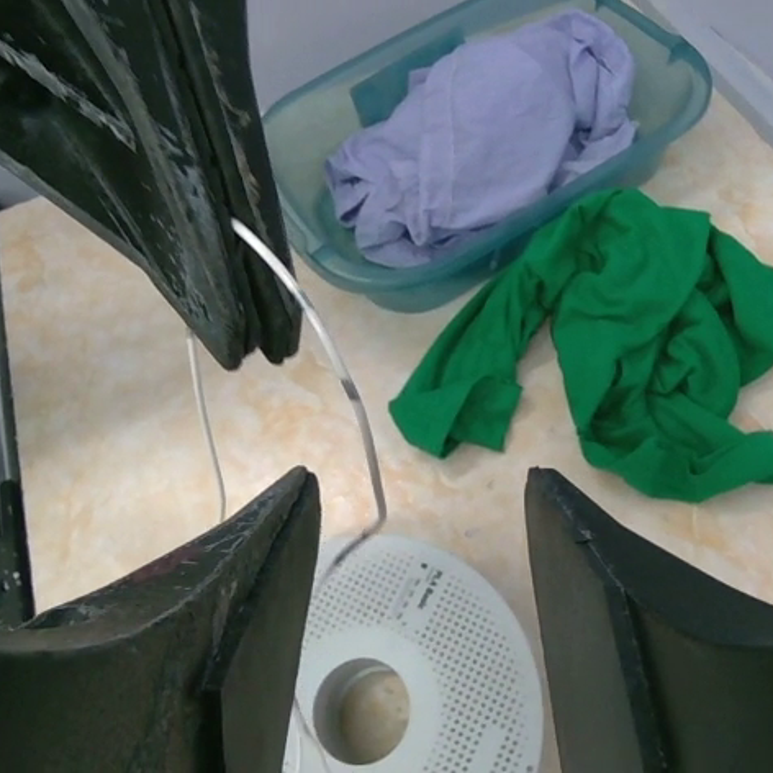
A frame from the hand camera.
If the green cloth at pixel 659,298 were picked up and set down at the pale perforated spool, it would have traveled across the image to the left.
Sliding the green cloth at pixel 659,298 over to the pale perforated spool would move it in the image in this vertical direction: down.
